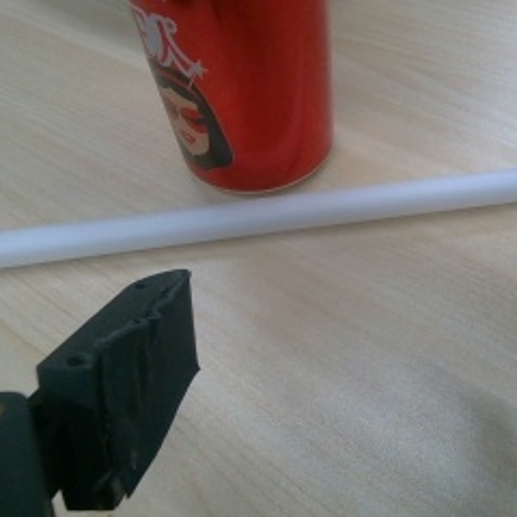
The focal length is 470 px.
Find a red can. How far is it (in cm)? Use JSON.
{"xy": [235, 50], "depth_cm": 12.3}
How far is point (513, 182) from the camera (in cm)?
15.8
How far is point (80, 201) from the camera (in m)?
0.17
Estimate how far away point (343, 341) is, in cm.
13.4
